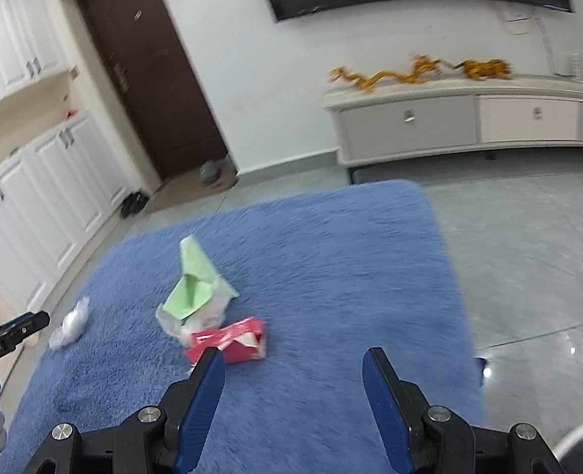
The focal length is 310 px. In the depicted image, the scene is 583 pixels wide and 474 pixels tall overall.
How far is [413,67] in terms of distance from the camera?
3.896 feet

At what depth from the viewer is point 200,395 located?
8.4 cm

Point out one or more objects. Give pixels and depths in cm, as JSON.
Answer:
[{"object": "green wrapper", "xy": [196, 293], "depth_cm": 28.4}, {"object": "tissue", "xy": [72, 323], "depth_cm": 35.5}, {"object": "red packet", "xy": [231, 338], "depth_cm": 24.2}, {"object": "brown door", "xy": [148, 76], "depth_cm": 194.6}]

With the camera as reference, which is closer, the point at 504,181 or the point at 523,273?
the point at 523,273

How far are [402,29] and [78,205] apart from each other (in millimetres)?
2170

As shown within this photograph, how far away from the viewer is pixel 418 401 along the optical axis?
0.08 metres

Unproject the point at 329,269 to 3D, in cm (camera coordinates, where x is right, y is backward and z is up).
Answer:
(3.9, -31.6, -3.3)

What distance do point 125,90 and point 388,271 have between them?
8.326ft

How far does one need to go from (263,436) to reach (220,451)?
0.04 m

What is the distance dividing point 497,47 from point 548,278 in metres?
1.17

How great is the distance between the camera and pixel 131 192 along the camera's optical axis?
2.29 metres

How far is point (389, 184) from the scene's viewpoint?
410 mm

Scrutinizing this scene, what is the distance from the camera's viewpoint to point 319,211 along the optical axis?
40.6 centimetres

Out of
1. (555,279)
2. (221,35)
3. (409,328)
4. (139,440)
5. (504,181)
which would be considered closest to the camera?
(139,440)

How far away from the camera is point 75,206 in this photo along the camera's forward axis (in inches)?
68.26

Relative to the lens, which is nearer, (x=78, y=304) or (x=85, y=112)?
(x=78, y=304)

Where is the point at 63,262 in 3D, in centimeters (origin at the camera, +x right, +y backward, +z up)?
(-144.5, -158.0, -11.3)

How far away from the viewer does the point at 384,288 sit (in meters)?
0.27
